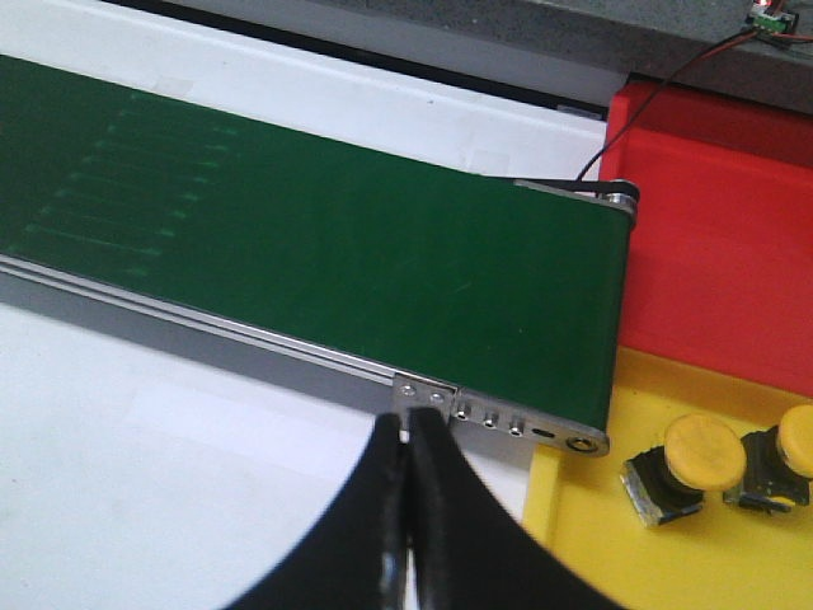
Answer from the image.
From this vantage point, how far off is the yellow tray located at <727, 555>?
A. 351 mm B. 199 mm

A

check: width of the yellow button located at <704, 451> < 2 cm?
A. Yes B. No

B

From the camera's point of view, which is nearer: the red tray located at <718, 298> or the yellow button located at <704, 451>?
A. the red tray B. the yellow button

B

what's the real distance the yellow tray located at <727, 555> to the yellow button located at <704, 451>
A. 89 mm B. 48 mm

A

